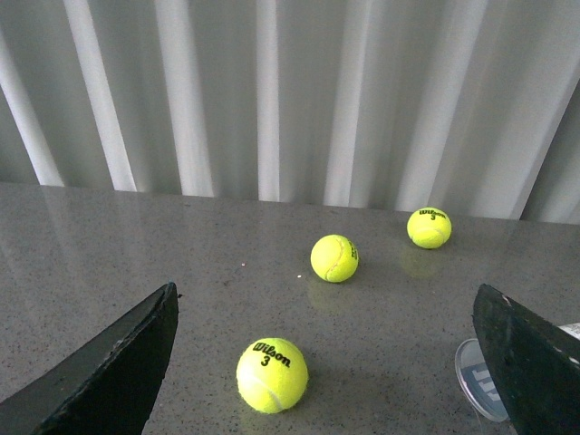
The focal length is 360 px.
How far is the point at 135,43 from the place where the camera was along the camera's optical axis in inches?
23.67

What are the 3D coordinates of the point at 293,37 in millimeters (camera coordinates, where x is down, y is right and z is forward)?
(-288, 5, 559)

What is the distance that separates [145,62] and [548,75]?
663 mm

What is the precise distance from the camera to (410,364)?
40.7cm

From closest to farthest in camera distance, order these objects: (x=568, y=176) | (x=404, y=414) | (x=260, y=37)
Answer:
(x=404, y=414) → (x=260, y=37) → (x=568, y=176)

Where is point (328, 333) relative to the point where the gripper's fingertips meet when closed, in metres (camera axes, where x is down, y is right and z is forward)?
(0.114, 0.038, 0.337)

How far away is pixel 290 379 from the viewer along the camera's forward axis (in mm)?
328

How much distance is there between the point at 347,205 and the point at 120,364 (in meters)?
0.669

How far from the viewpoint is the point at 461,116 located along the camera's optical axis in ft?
2.002

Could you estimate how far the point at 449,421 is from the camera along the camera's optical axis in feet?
1.151

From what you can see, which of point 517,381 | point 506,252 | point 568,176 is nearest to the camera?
point 517,381

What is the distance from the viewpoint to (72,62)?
61.8 cm

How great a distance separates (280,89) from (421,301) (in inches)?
15.57

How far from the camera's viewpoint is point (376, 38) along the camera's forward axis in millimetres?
546

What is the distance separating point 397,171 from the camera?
696mm

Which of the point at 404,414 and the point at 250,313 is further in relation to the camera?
the point at 250,313

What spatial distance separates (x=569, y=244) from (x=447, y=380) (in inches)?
17.51

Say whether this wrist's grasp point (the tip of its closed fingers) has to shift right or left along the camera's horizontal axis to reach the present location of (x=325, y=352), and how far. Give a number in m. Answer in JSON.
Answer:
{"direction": "right", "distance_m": 0.033}

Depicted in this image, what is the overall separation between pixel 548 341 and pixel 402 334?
0.395m

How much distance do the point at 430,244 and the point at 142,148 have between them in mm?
552

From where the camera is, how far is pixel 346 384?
1.249 feet

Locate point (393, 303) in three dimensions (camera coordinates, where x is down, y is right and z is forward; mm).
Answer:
(110, 142, 493)

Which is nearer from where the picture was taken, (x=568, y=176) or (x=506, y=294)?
(x=506, y=294)

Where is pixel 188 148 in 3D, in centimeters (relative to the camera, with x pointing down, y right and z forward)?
(-14.0, -19.0, 67.5)

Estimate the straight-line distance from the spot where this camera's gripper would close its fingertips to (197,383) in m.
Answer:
0.325

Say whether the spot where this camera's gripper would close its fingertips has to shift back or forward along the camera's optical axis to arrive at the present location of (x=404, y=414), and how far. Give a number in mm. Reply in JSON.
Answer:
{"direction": "forward", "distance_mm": 254}
